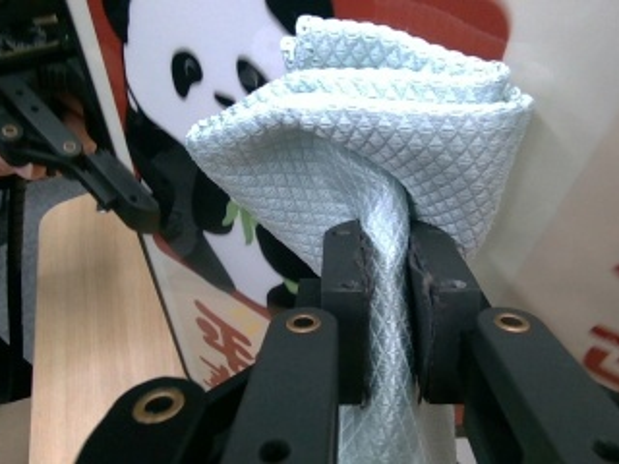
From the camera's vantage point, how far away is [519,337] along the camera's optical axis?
63 mm

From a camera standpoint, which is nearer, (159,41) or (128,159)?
(159,41)

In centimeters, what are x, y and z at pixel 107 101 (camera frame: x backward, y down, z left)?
(-17.8, -5.3, 8.2)

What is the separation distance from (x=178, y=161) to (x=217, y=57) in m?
0.054

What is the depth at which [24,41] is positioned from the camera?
0.666 feet

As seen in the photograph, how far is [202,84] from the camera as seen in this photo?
13.4 centimetres

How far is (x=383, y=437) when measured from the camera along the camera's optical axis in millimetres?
77

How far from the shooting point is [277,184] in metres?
0.097

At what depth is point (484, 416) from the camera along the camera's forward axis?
0.217ft

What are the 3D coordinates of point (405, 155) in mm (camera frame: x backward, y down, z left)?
(-80, -15, -19)

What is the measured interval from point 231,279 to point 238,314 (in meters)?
0.023

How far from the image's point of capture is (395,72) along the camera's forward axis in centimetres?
7.6

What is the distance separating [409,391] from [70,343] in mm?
375

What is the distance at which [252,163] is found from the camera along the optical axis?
94 mm

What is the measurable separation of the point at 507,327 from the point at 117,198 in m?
0.174

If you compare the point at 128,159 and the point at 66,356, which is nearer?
the point at 128,159

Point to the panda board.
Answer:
(616, 145)

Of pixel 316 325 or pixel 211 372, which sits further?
pixel 211 372
